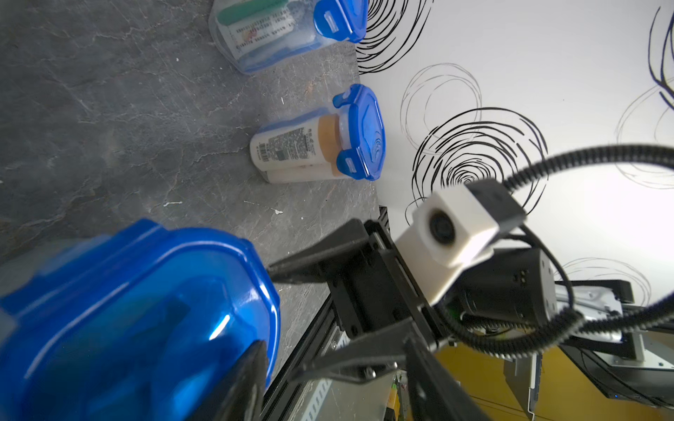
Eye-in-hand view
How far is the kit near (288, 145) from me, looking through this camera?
253mm.
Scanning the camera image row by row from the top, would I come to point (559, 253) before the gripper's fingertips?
Yes.
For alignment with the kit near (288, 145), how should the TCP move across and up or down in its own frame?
Move 50mm left and 35mm up.
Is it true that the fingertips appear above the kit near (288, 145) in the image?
No.
